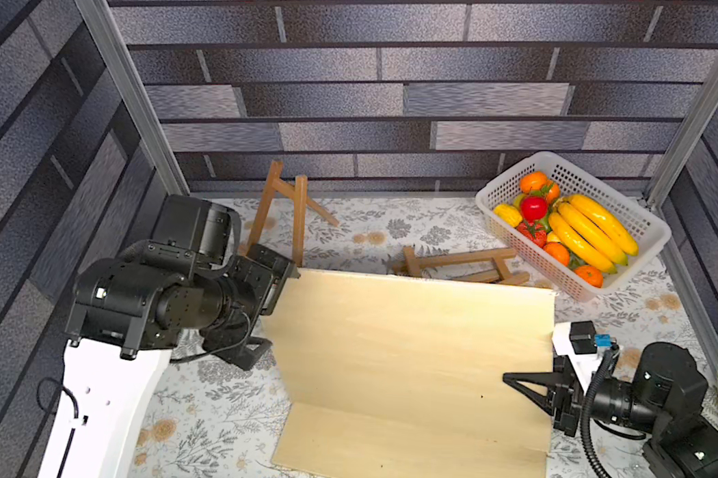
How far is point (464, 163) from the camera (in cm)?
121.2
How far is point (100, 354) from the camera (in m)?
0.38
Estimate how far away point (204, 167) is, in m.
1.20
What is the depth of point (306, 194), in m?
0.93
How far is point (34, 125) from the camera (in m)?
0.76
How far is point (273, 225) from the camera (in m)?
1.19
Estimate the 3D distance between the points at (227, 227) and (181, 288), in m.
0.10
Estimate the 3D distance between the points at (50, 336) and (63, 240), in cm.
15.9
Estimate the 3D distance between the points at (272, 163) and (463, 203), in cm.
48.5
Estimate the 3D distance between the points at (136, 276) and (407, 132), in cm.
82.7
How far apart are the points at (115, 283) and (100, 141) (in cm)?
68.2
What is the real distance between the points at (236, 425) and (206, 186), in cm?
64.0
